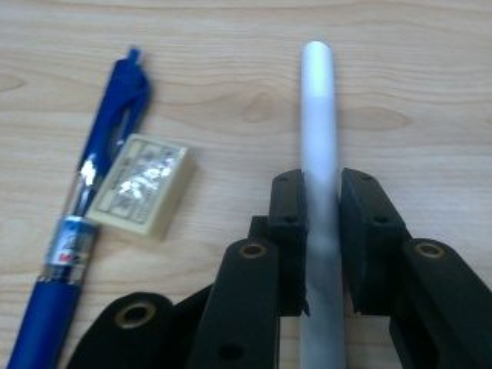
- Pushing the white pen near (319, 116) in a straight line until it touches the cream eraser: which way does the white pen near (319, 116) travel in the camera's view, right or left?
- Left.
- Sweeping your gaze down the frame from its upper edge, which would you notice first, the cream eraser or the blue pen near (71, 243)?
- The cream eraser.
- If I put my fingers on the left side of the white pen near (319, 116), from the camera's view, are they between the white pen near (319, 116) and the cream eraser?
- Yes.
- Suppose the robot wants the blue pen near (71, 243) dead centre in its view. Should it rotate the camera left or right?
- Left.
